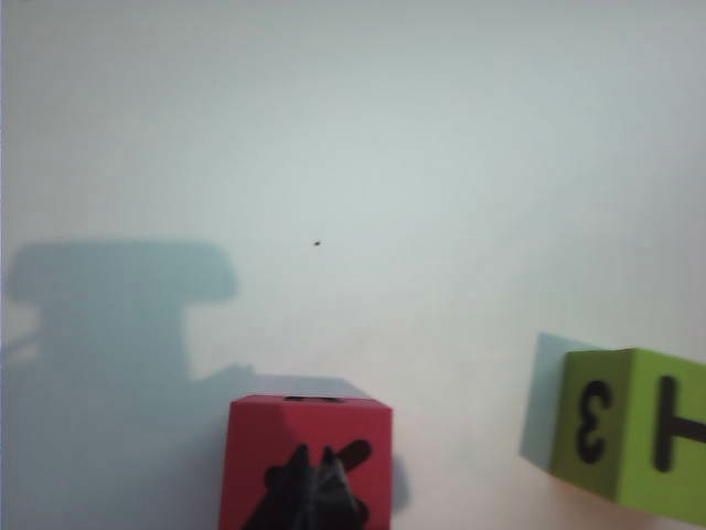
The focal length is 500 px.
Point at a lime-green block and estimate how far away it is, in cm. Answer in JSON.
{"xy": [631, 425], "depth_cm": 16.2}
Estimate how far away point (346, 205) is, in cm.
22.3
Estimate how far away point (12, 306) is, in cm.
20.1
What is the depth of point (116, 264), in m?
0.209
